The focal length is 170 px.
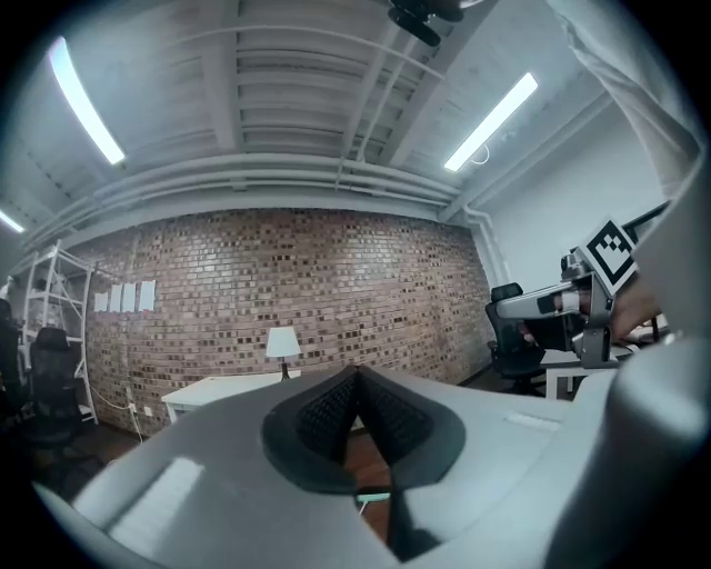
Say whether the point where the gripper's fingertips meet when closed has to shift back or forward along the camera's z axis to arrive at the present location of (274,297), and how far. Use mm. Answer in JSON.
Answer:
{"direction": "forward", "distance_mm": 1281}

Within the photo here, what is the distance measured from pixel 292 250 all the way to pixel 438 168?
227.9 centimetres

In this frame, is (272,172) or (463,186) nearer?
(272,172)

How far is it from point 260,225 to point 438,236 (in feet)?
7.622

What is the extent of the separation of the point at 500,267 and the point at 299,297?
276.1 cm

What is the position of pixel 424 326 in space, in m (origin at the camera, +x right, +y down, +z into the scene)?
(0.798, 0.479, 1.779)

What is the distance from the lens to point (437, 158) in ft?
5.990

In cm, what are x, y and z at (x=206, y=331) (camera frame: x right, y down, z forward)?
(-125.8, 40.8, 112.1)

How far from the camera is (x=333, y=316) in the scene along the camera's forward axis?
1.506 metres

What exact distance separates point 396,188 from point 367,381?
2132mm

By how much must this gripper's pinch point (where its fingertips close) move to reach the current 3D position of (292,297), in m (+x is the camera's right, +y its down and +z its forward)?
(-0.556, 0.067, 1.330)

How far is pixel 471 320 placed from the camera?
6.730ft

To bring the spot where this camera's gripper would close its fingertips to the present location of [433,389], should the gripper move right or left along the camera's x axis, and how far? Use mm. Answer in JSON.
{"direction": "right", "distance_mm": 32}

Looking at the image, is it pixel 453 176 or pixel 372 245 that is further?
pixel 453 176

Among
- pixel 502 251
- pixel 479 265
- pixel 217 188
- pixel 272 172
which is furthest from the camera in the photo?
pixel 479 265

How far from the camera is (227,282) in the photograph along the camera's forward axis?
1286 mm

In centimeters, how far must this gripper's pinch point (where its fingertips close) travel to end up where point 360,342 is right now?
149.1

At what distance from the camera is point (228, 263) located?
4.356 feet

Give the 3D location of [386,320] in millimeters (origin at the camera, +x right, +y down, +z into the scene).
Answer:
(322, 373, 1653)

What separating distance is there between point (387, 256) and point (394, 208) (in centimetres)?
78.7

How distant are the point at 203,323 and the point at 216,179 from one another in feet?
4.748

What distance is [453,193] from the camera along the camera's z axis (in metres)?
2.016

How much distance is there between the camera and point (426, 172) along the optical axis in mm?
2029

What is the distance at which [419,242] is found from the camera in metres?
2.104

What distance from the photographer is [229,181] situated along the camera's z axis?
4.211ft

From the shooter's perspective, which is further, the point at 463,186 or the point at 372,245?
the point at 463,186

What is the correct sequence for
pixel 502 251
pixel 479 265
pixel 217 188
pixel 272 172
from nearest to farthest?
pixel 272 172 → pixel 217 188 → pixel 502 251 → pixel 479 265
